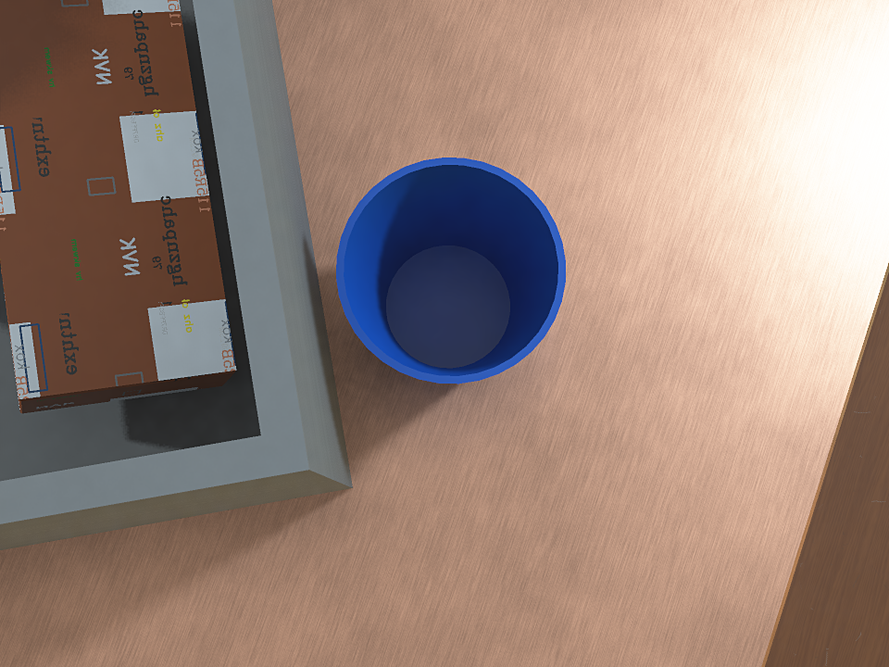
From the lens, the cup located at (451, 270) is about 0.616 meters away.
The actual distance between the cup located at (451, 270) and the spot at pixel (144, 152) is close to 0.146 meters.
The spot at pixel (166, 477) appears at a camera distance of 0.388 meters.
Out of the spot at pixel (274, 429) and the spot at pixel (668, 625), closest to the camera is the spot at pixel (274, 429).
